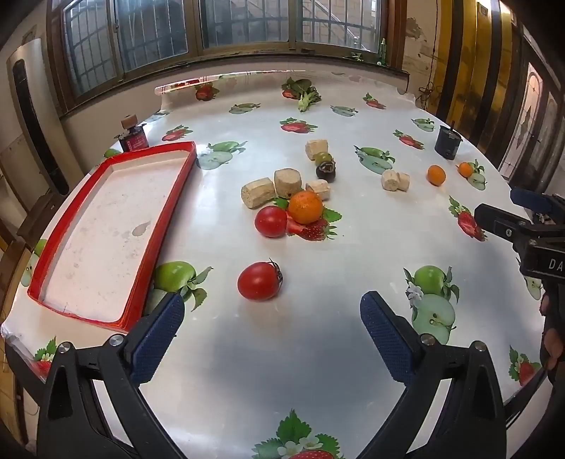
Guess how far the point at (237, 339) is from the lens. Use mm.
That's 159mm.

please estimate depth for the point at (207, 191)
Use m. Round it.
About 0.28m from the camera.

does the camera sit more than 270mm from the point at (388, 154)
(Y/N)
Y

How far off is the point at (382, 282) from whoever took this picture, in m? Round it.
The camera is 0.19m from the point at (382, 282).

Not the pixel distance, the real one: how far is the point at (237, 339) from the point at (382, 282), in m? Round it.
Estimated: 0.14m.

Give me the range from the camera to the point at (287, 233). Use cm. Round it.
Estimated at 23cm.

